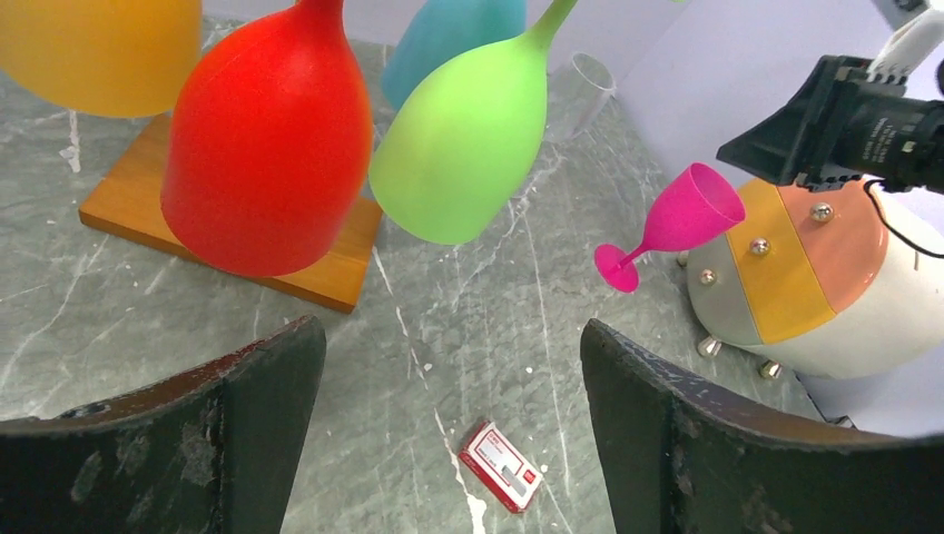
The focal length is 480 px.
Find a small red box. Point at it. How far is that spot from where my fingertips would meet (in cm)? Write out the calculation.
Where the fingertips would meet: at (451, 326), depth: about 14.9 cm
Small red box: at (490, 455), depth: about 40.3 cm
Ahead = object depth - fingertip depth = 40.3 - 14.9 = 25.4 cm
Right of the fingertips: about 2.3 cm
Down from the fingertips: about 13.9 cm
Straight-line distance = sqrt(ahead^2 + right^2 + down^2) = sqrt(25.4^2 + 2.3^2 + 13.9^2) = 29.0 cm
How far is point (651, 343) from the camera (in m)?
0.603
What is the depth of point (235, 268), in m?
0.206
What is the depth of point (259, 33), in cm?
15.4
